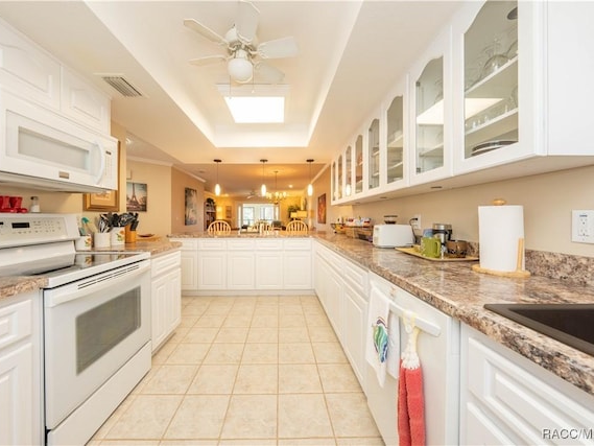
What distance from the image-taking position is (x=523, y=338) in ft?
1.92

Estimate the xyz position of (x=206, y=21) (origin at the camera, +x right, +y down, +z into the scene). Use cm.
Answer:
(-60, -133, 168)

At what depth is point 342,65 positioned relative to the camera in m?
1.71

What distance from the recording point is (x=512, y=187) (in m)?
1.37

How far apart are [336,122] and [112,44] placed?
6.42 feet

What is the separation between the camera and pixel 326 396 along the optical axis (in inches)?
64.8

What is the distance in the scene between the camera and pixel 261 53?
5.61ft

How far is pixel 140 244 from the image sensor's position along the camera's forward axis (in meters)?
2.30

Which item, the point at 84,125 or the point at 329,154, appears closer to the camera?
the point at 84,125

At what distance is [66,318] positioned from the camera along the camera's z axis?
1145mm

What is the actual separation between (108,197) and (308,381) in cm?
240

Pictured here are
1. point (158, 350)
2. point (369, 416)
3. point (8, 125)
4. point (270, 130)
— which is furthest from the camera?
point (270, 130)

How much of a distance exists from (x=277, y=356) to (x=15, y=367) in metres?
1.57

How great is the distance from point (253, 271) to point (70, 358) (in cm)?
258

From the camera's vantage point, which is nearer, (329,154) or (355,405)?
(355,405)

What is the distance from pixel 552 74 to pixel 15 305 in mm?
2066

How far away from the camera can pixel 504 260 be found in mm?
1191

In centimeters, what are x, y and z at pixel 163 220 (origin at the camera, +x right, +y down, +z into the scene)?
(-289, -4, 541)

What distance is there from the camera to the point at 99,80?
70.6 inches

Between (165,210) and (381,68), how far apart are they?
5.10 m

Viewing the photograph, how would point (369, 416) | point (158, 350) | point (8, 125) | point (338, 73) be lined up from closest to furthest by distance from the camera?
point (8, 125) → point (369, 416) → point (338, 73) → point (158, 350)

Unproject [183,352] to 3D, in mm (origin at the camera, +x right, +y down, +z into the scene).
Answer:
(-965, 1090, 2128)

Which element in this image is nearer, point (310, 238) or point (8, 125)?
point (8, 125)
